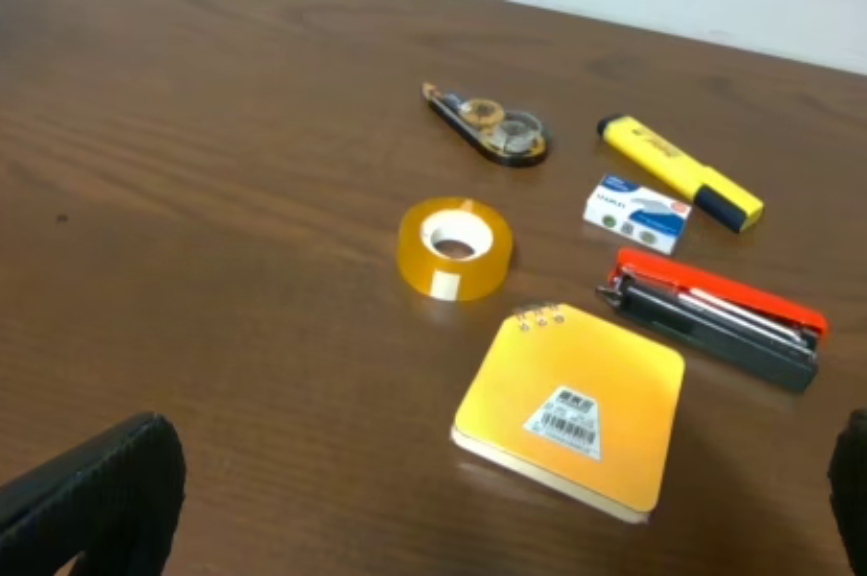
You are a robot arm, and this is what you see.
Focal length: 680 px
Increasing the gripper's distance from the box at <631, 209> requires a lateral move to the left.
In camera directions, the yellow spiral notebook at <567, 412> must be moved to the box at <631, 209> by 5 cm to the right, 8 cm up and 10 cm forward.
